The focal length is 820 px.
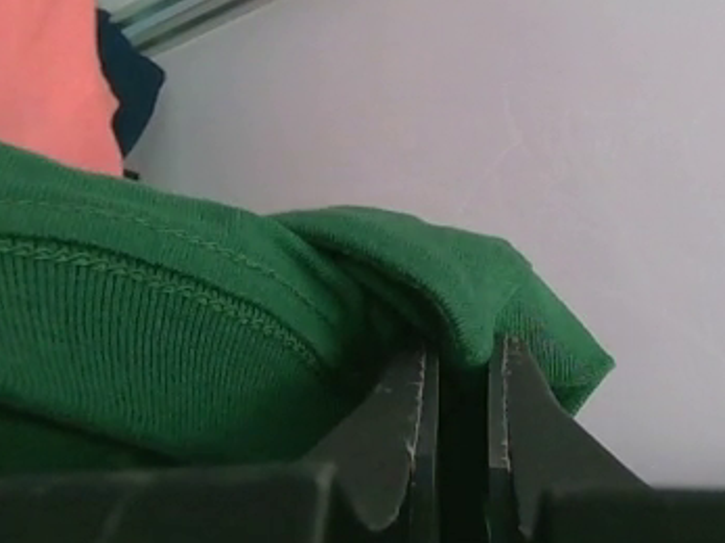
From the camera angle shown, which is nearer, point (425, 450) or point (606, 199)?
point (425, 450)

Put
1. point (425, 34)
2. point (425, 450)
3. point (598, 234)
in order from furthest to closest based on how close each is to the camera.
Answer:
point (425, 34), point (598, 234), point (425, 450)

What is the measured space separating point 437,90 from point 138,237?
1.291 ft

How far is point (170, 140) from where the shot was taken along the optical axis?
0.60 m

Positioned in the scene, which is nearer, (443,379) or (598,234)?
(443,379)

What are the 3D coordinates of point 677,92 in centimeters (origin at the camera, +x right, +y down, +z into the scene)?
(16.9, -9.6, 41.9)

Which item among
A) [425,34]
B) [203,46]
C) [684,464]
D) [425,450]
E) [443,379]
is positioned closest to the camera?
[425,450]

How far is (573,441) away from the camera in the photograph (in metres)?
0.09

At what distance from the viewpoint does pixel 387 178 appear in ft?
1.66

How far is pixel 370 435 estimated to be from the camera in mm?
94

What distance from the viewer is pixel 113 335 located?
0.427 feet

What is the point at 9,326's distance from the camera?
0.13 m

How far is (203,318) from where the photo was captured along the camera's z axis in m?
0.13

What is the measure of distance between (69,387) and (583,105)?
0.37 m

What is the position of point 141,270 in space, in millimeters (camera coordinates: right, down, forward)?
(-32, 0, 125)

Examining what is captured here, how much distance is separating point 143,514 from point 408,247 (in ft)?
0.31

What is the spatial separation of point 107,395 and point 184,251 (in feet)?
0.09

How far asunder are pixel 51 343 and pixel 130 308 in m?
0.01

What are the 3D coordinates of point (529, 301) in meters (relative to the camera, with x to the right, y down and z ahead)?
(0.030, 0.005, 0.145)

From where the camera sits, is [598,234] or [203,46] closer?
[598,234]

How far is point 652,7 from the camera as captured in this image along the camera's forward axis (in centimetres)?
43.5

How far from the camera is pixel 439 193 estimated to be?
0.48 meters
